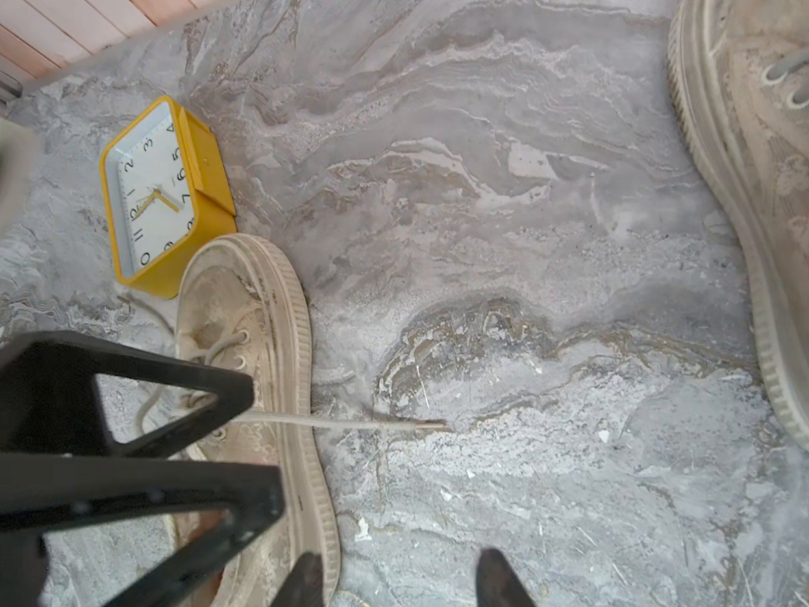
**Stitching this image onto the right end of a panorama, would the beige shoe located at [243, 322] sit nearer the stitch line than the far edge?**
yes

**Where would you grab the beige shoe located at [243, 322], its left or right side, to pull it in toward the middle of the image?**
right

